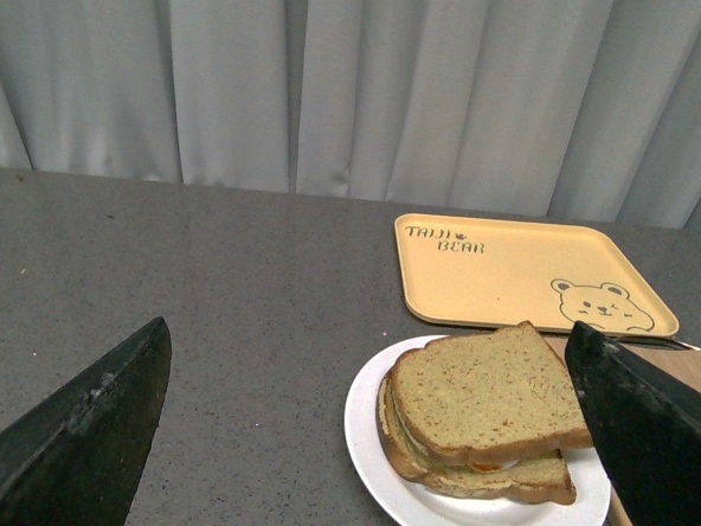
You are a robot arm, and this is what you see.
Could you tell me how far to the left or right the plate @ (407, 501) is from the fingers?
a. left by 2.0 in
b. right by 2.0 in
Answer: b
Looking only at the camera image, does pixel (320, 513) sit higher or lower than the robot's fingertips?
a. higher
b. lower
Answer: b
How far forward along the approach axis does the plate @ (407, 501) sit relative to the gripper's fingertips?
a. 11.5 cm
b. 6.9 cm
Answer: a
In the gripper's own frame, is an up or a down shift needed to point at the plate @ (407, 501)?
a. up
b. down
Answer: b
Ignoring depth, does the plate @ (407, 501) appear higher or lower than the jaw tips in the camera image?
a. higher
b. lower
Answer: b
